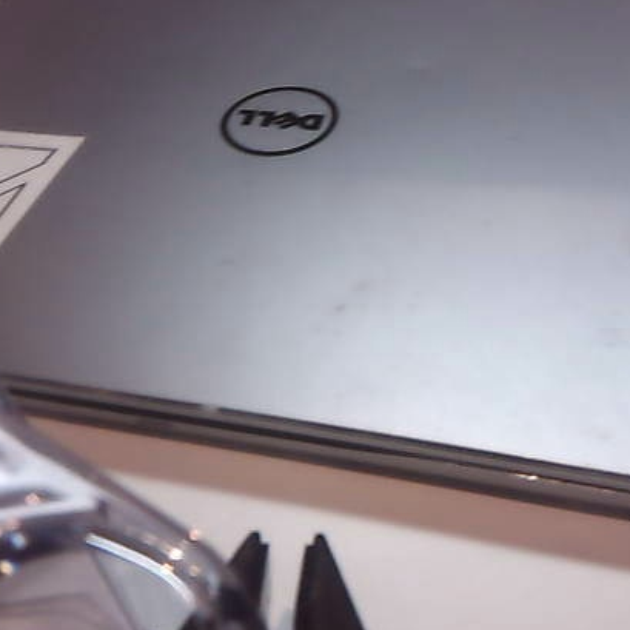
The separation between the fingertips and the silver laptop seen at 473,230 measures 0.119 meters.
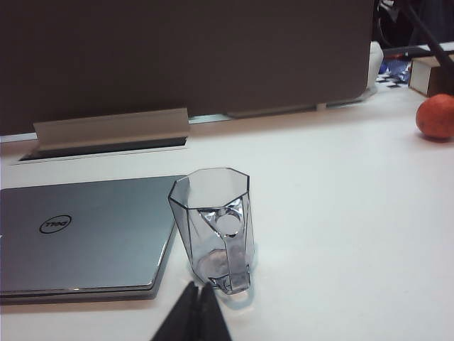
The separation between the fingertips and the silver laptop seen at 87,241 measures 0.343 meters.
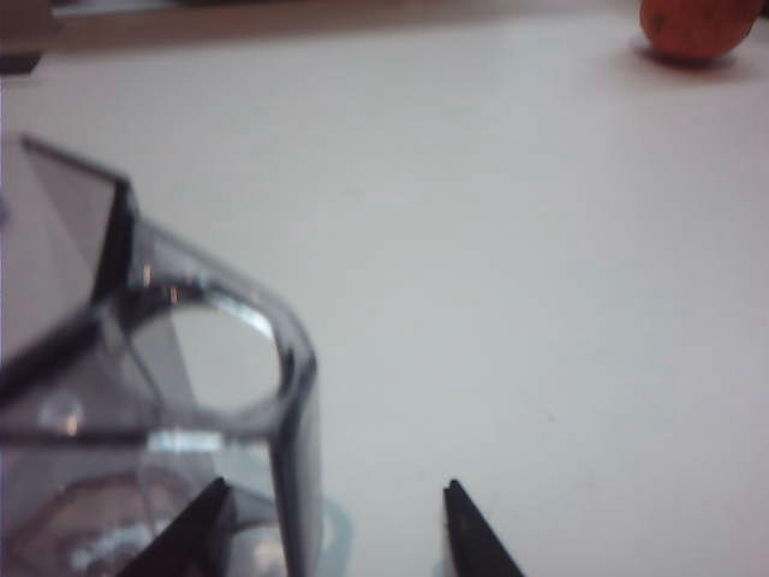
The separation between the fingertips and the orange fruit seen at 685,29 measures 0.410 meters.
